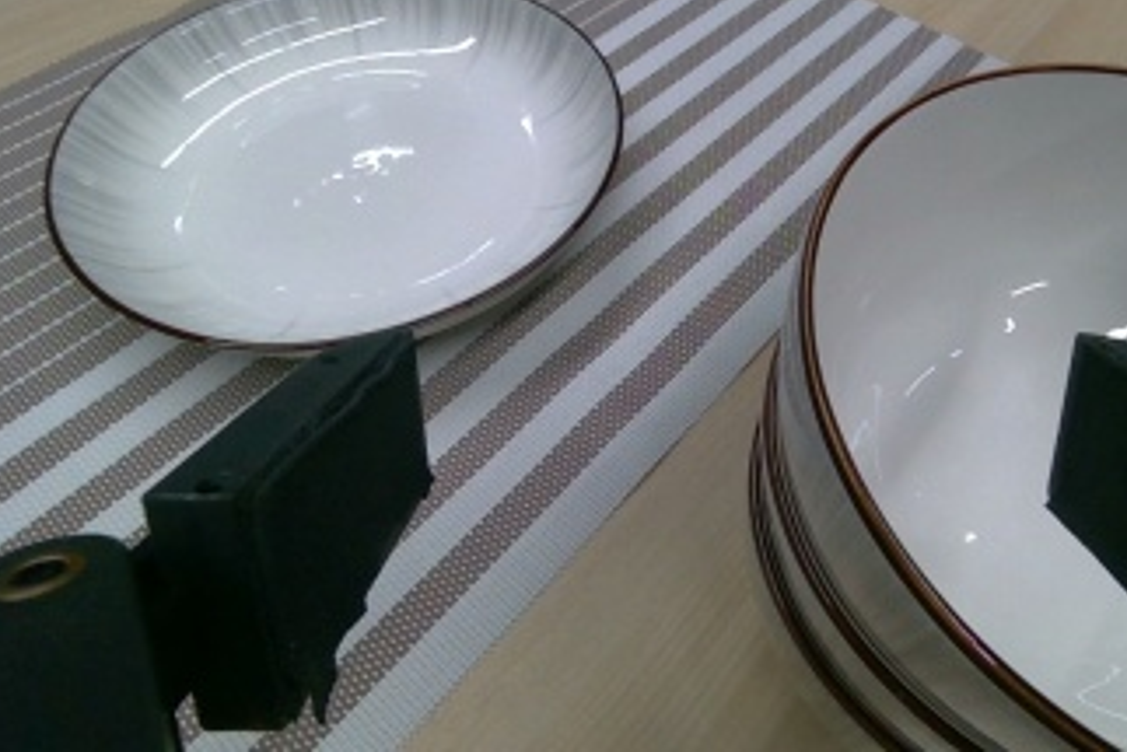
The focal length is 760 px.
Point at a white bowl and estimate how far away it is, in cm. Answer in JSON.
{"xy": [330, 169], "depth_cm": 27.4}
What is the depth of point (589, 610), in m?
0.20
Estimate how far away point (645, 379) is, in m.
0.24
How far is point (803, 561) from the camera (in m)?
0.12
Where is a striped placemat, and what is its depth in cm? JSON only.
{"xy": [761, 61], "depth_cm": 33.3}
